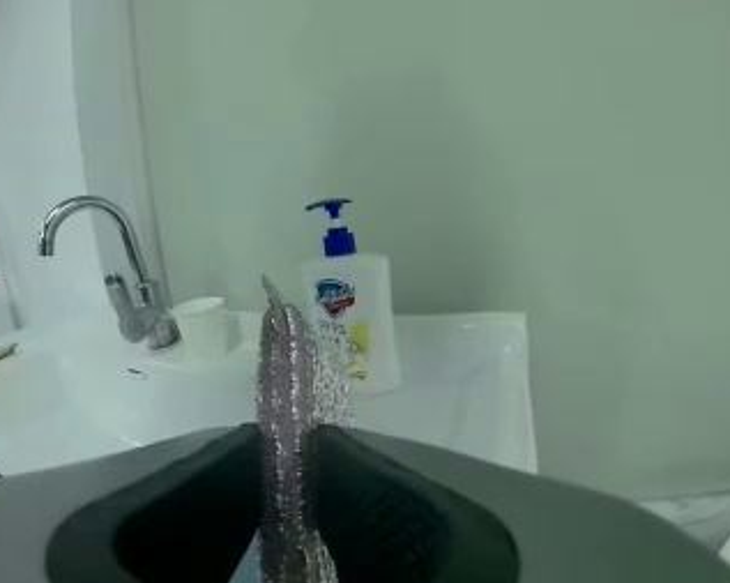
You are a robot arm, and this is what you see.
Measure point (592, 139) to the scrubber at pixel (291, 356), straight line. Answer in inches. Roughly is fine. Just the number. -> 19
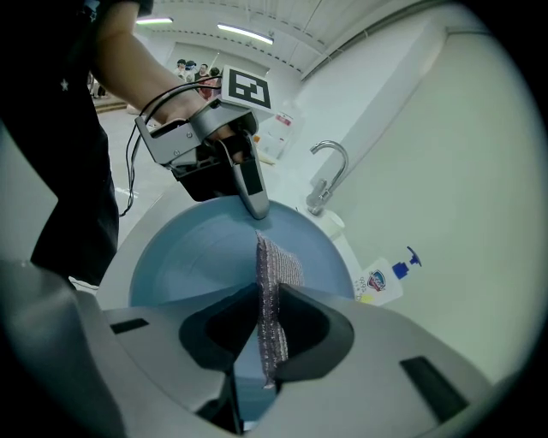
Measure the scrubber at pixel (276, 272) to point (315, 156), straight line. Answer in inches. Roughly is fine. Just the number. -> 31
